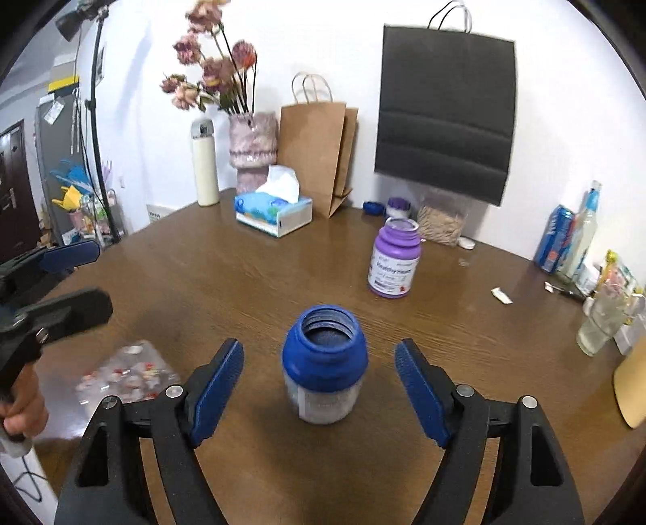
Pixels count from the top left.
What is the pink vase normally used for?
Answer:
It is normally used for holding and displaying flowers.
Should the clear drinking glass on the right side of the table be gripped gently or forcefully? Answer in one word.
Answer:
Gently
Between the blue jar at (325,364) and the surface at (111,206), what's closest to the camera?
Answer:
The blue jar at (325,364)
Depth-wise, how much farther is the surface at (481,329) than the surface at (428,429)?
Answer:
About 21.2 cm
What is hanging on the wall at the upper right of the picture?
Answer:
It is a black paper bag with handles.
whether the surface at (365,359) is farther from the viewer than the surface at (404,101)
Answer:
No
